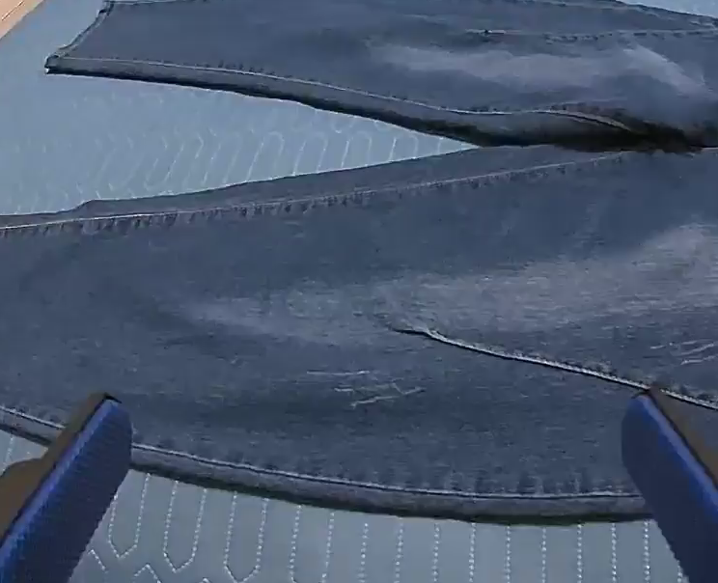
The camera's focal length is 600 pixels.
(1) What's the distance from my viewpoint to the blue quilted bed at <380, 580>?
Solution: Approximately 27.0 centimeters.
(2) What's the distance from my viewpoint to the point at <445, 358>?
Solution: Approximately 32.7 centimeters.
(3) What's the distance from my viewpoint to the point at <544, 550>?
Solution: Approximately 26.6 centimeters.
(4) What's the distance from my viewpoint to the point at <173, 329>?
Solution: Approximately 36.2 centimeters.
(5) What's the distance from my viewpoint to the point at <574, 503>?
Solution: Approximately 27.1 centimeters.
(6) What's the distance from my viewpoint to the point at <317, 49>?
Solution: Approximately 52.8 centimeters.
